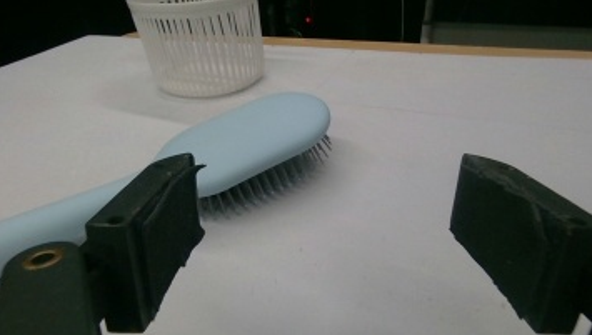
### What's the camera's distance to the hairbrush located at <227, 155>? [millimeters] Format: JSON
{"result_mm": 206}

### In terms of distance from the camera, does the basket located at <197, 42> exceed the surface at <274, 75>? Format: JSON
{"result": false}

### Out of the surface at <57, 87> and the surface at <584, 145>, which is closer in? Format: JSON
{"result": "surface at <584, 145>"}

### Say the depth of the counter located at <409, 159>. [millimeters] Format: JSON
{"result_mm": 254}

### What's the distance to the surface at <202, 39> from the camera position? [millimeters] Format: JSON
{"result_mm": 332}

### How far back is the surface at <589, 127> relative to the surface at <516, 245>, as seen by the camera? [millimeters] Format: JSON
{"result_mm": 185}

### Report the depth value at the surface at <162, 324>. [millimeters] Format: JSON
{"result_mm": 168}

